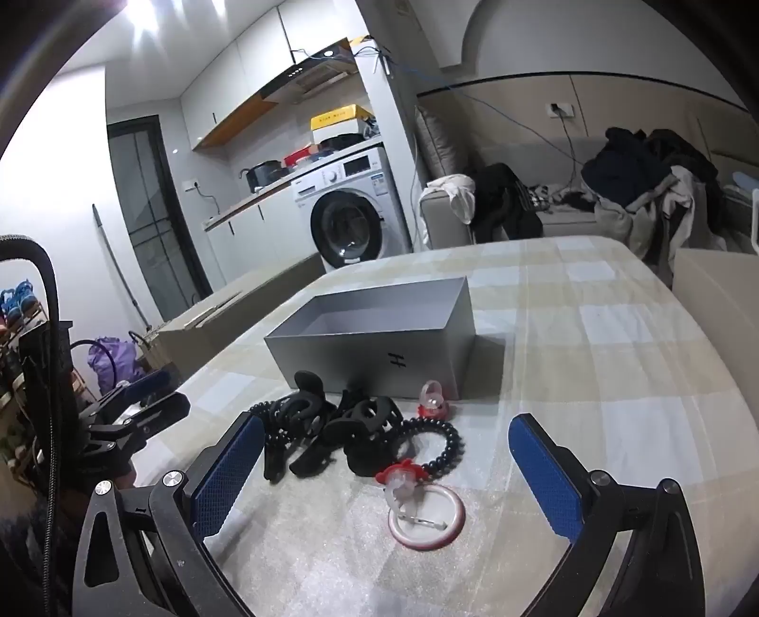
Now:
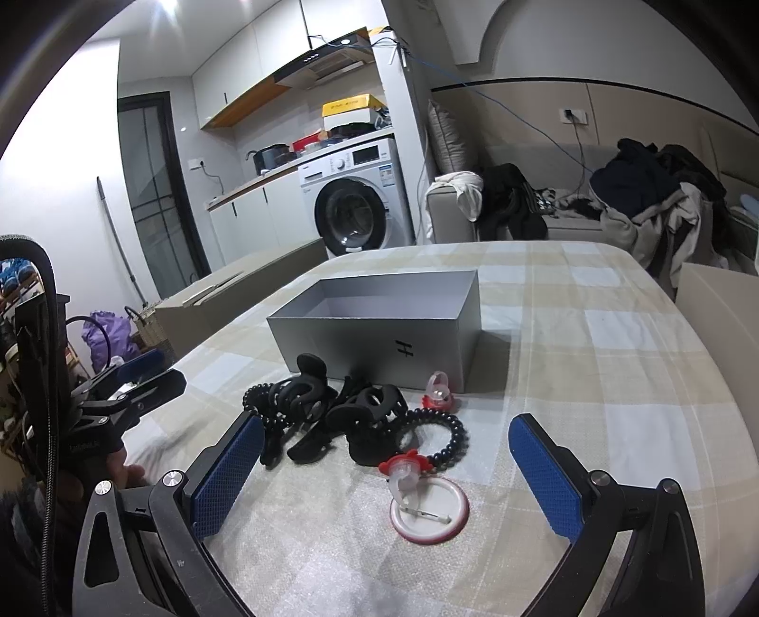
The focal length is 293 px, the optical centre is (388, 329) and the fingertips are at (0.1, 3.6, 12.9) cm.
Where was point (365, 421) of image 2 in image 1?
[361, 433]
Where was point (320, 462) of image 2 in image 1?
[321, 475]
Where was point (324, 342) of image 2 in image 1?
[321, 358]
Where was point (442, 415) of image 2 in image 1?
[437, 423]
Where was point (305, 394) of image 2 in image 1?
[304, 409]
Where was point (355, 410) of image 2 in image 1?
[350, 423]
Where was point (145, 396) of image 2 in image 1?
[151, 420]
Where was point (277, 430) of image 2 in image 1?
[279, 446]
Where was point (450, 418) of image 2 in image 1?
[445, 426]
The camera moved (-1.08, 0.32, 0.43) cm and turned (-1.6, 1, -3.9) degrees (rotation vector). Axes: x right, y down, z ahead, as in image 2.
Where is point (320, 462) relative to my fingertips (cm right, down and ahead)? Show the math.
Same point in image 1: (321, 475)
Lens distortion: too large to triangulate
Depth ≈ 18.1 cm
Right of the camera ≈ -4.6 cm
Down from the camera ≈ 9.1 cm
Offset = (right, down, depth) − fingertips = (-4.6, 9.1, 18.1) − (0.1, 3.6, 12.9) = (-4.7, 5.5, 5.2) cm
Would closing now pinch that exact spot? no
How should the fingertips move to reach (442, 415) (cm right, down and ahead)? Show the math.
Same point in image 1: (437, 423)
Lens distortion: small
With the camera's turn undone = (437, 423) rotated by (1.6, -1, 3.9) degrees = (425, 417)
Shift in x = 425 − 442 = -17 px
Pixels from centre = 425 − 388 = 37 px
Depth = (focal length × move right − pixels from centre × move ahead) ÷ shift = (293 × (-1.08) − 37 × 0.43) ÷ (-17) = (-316.44 − 15.91) ÷ (-17) = -332.35 ÷ (-17) = 19.6 cm
Right of the camera ≈ 3.8 cm
Down from the camera ≈ 5.9 cm
Offset = (right, down, depth) − fingertips = (3.8, 5.9, 19.6) − (0.1, 3.6, 12.9) = (3.7, 2.3, 6.7) cm
Would closing now pinch that exact spot? no
